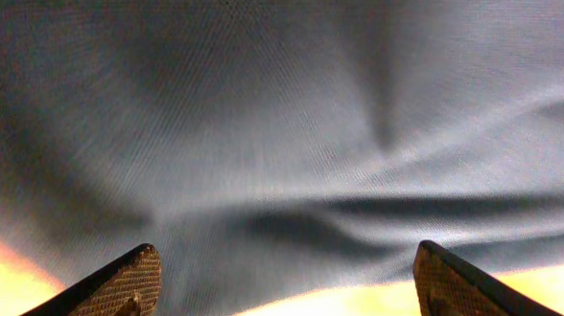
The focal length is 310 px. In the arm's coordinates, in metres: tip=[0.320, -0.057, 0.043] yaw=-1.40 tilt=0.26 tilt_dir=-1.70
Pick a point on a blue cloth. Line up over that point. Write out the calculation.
Blue cloth: at (278, 119)
Spot straight below the gripper: (249, 165)
Gap right in the picture ≈ 0.014 m
Gap up in the picture ≈ 0.022 m
Picture right, in the arm's axes = (cos(yaw), sin(yaw)) = (cos(-1.40), sin(-1.40)) = (0.170, -0.985)
Picture up, in the arm's axes = (-sin(yaw), cos(yaw)) = (0.985, 0.170)
Move = gap right · picture right + gap up · picture up = 0.014 · (0.170, -0.985) + 0.022 · (0.985, 0.170) = (0.024, -0.010) m
Goal = tip + move = (0.320, -0.057) + (0.024, -0.010) = (0.344, -0.067) m
Length of the move = √(0.024² + (-0.010)²) = 0.026 m
Lined up before the move (within 0.02 m)? 0.026 ≥ 0.02, so no
